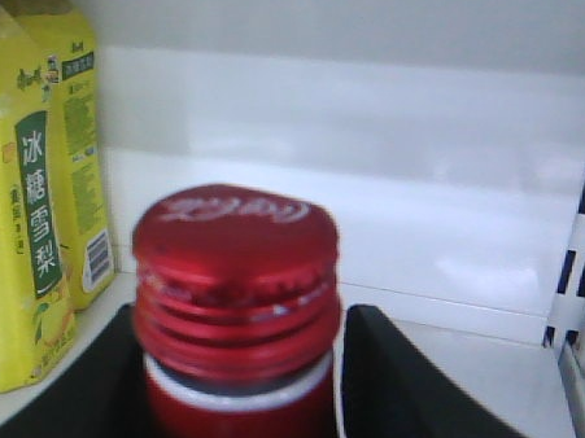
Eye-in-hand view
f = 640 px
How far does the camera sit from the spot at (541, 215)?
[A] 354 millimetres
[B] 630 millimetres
A
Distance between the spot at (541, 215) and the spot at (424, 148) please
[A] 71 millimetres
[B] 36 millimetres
A
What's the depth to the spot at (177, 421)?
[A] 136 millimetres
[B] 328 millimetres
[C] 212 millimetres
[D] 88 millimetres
D
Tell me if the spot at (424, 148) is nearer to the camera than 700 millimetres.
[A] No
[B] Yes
B
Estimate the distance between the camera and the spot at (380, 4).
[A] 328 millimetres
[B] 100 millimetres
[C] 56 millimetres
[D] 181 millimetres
A
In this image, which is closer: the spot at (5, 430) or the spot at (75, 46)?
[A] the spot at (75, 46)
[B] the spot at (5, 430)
B
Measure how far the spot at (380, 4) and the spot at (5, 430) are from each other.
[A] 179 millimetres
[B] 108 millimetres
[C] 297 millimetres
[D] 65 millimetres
C
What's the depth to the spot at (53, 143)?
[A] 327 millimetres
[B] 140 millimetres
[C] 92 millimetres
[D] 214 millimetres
A
